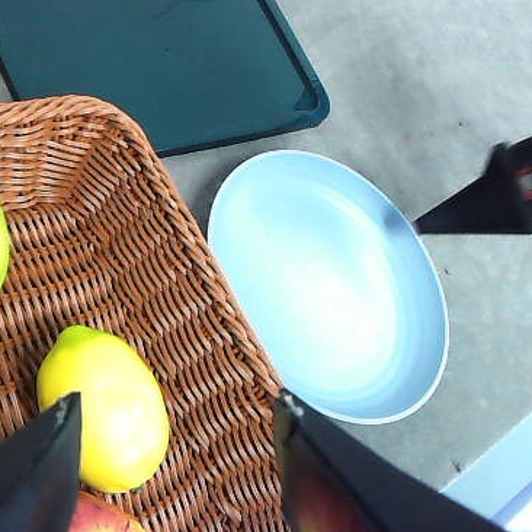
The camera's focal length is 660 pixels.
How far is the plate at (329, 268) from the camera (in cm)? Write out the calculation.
True size ≈ 20.3 cm
Opposite edges: (264, 154), (409, 413)
Size in pixels = √((409 - 264)² + (413 - 154)²) = 297 px
Distance from the camera = focal length × true size / size in pixels = 660 × 20.3 / 297 = 45.1 cm
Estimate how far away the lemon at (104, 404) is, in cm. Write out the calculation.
True size ≈ 7.9 cm
Opposite edges: (61, 331), (147, 477)
Size in pixels = √((147 - 61)² + (477 - 331)²) = 169 px
Distance from the camera = focal length × true size / size in pixels = 660 × 7.9 / 169 = 30.9 cm
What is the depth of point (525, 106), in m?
0.740
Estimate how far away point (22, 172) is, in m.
0.366
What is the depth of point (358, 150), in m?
0.569
